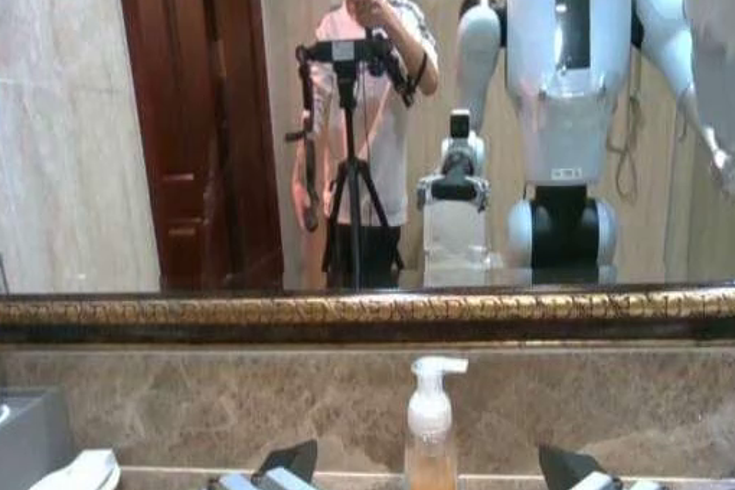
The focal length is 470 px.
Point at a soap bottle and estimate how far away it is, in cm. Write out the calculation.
Location: (430, 446)
Opposite edges: (408, 431), (452, 434)
Span in the image = √((452 - 408)² + (434 - 431)²) = 44 px
Real span ≈ 4.3 cm
Depth = focal length × real span / span in the image = 470 × 4.3 / 44 = 45.9 cm
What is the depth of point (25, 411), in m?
0.540
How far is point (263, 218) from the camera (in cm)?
188.5
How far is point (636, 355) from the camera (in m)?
0.517
